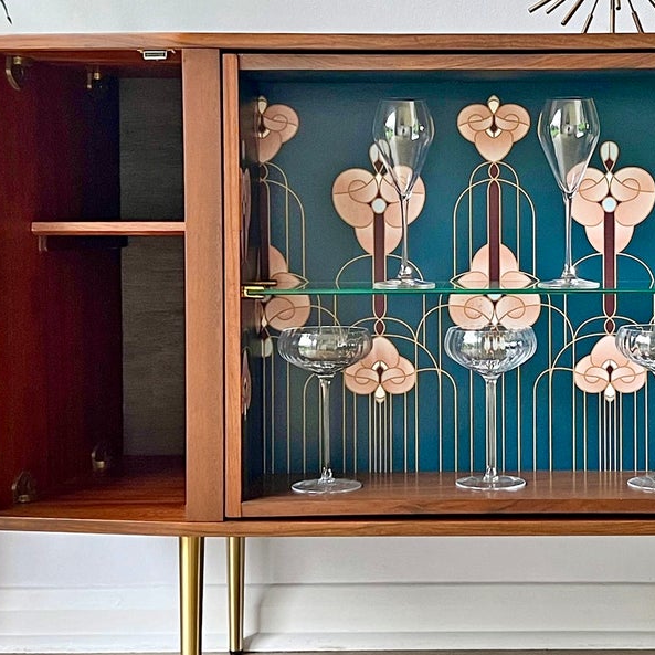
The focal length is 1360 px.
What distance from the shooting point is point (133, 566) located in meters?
2.68

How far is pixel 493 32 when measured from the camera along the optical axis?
8.00 feet

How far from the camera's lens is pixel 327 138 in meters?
2.17

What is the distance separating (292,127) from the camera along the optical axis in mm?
2153

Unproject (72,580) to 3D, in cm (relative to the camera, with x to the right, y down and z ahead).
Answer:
(-48, 48, 269)

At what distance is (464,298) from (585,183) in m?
0.27

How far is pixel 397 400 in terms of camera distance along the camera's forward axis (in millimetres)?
2282

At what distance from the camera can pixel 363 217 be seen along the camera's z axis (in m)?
2.18

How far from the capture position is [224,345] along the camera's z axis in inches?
79.6

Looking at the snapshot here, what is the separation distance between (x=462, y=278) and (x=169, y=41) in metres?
0.59

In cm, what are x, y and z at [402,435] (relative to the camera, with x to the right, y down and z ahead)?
(13, 18, 229)

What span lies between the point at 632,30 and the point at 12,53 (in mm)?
1110

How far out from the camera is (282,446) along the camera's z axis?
2.25 meters

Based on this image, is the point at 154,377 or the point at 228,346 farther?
the point at 154,377

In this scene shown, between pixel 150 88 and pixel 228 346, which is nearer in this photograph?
pixel 228 346

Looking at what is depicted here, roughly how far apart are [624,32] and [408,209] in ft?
1.58

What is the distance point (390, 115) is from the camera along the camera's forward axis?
83.5 inches

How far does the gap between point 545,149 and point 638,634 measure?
3.23 ft

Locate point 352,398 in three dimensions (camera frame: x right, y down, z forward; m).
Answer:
(0.04, 0.12, 2.28)

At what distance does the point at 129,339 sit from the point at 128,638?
1.90 feet

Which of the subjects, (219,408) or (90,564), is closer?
(219,408)
